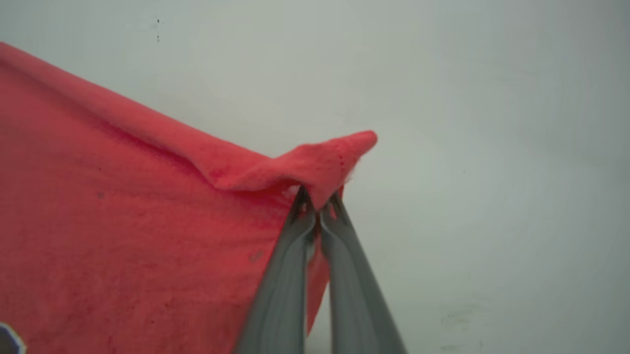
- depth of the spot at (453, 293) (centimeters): 46.8
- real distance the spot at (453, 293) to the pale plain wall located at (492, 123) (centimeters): 32.9
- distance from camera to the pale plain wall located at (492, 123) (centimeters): 37.7
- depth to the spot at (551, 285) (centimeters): 43.2
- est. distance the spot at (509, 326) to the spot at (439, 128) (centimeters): 44.3
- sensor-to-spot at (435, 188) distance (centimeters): 41.2
